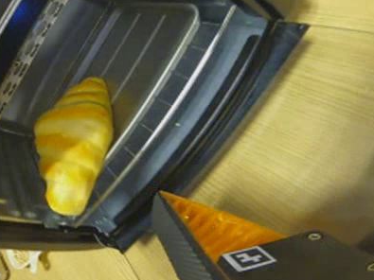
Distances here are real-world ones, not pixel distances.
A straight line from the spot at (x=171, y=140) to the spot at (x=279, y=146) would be 9 centimeters long.
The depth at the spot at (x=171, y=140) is 25 centimeters.
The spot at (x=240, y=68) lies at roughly 22 centimeters from the camera.
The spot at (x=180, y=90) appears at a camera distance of 24 centimeters.
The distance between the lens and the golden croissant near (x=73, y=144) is 23 centimeters.
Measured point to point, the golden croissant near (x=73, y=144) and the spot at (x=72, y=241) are 11 centimeters apart.
